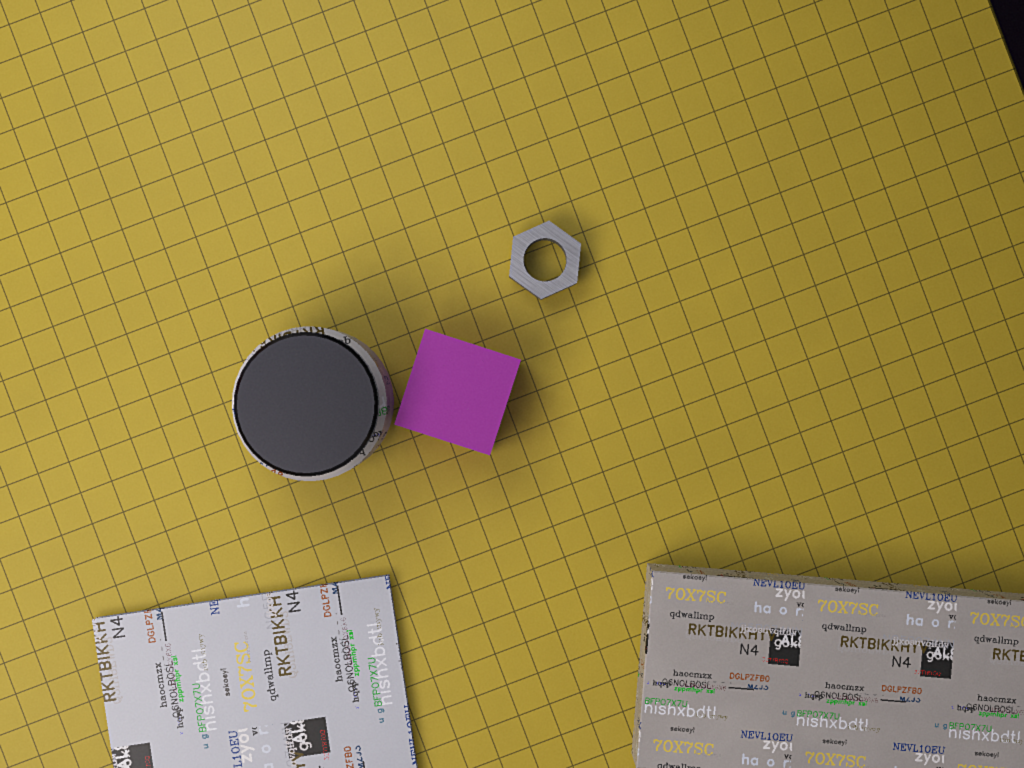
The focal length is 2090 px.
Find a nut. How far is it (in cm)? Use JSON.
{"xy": [559, 239], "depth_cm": 117.7}
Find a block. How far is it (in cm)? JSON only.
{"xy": [457, 392], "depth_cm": 114.3}
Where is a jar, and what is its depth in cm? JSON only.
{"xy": [312, 403], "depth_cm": 110.3}
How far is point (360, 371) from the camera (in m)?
1.103
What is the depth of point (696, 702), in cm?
115.1
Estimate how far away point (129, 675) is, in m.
1.188
